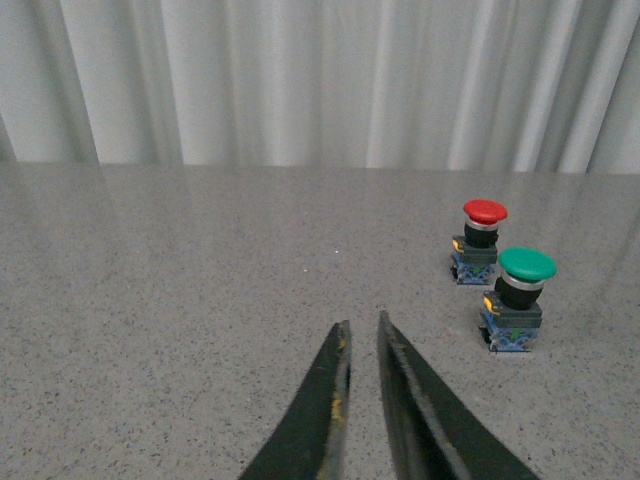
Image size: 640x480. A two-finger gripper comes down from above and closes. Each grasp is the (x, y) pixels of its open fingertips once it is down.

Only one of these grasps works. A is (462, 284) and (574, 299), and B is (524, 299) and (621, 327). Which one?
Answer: A

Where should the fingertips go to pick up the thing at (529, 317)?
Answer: [[476, 282], [562, 307]]

